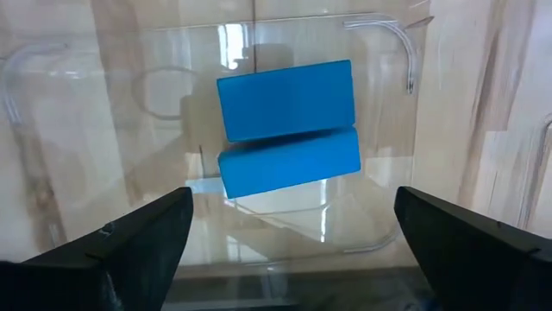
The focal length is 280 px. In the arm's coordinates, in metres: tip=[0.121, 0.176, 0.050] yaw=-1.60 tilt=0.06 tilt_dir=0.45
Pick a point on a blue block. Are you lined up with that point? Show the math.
Blue block: pixel (296, 99)
Going straight down, the gripper lands at: (297, 166)
Error right in the image ≈ -0.002 m
Error up in the image ≈ 0.035 m
Image right, in the arm's axes = (cos(yaw), sin(yaw)) = (cos(-1.60), sin(-1.60)) = (-0.029, -1.000)
Image up, in the arm's axes = (-sin(yaw), cos(yaw)) = (1.000, -0.029)
Move = error right × image right + error up × image up = -0.002 × (-0.029, -1.000) + 0.035 × (1.000, -0.029) = (0.035, 0.001) m
Goal = tip + move = (0.121, 0.176) + (0.035, 0.001) = (0.156, 0.177) m
Length of the move = √(0.035² + 0.001²) = 0.035 m
Lined up (within 0.02 m)? 0.035 ≥ 0.02, so no
